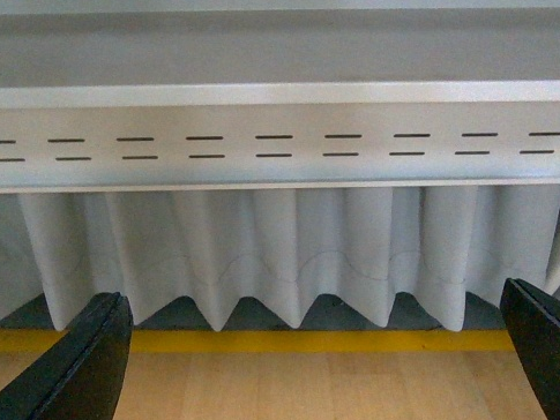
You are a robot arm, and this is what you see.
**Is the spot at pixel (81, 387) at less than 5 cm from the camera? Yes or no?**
No

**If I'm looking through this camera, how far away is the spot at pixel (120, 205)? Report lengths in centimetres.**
Somewhere near 67.4 cm.

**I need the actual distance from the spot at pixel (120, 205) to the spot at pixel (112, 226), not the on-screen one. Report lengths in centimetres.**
approx 3.9 cm

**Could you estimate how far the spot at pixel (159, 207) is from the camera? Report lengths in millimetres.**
The depth is 724 mm.

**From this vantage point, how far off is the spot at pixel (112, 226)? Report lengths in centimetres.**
That's 68.8 cm.

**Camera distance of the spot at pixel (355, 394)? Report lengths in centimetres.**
About 71.8 cm.

